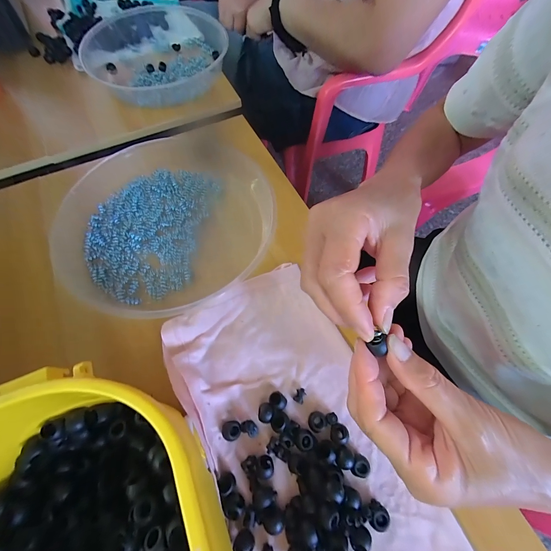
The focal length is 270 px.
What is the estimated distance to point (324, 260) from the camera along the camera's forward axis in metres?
0.159

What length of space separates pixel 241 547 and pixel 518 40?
43.7 cm

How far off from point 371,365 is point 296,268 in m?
0.147

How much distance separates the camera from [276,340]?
262 mm

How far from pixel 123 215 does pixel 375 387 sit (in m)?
0.322

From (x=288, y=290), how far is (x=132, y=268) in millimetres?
172

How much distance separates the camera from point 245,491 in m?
0.209

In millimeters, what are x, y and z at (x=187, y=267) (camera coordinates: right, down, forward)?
(-97, -9, 291)

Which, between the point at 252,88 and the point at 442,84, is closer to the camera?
the point at 252,88

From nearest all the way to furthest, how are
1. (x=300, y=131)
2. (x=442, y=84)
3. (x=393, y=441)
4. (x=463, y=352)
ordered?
(x=393, y=441), (x=463, y=352), (x=300, y=131), (x=442, y=84)

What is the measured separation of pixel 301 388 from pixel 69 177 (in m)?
0.413

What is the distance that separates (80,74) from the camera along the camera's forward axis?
17.79 inches

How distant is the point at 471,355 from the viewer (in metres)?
0.276

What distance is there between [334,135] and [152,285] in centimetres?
60.6

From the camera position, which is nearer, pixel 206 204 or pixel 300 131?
pixel 206 204

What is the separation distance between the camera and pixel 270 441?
22.1 centimetres

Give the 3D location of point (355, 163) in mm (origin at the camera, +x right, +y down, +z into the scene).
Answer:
(337, -476, 1122)

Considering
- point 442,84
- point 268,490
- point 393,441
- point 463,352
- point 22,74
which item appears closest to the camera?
point 393,441

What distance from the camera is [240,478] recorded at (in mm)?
214

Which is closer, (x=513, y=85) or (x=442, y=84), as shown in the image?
(x=513, y=85)

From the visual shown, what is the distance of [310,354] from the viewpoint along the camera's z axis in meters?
0.258

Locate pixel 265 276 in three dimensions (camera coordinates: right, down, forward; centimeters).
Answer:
(-1.1, 0.1, 27.9)

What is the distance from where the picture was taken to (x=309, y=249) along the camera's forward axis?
0.181 m
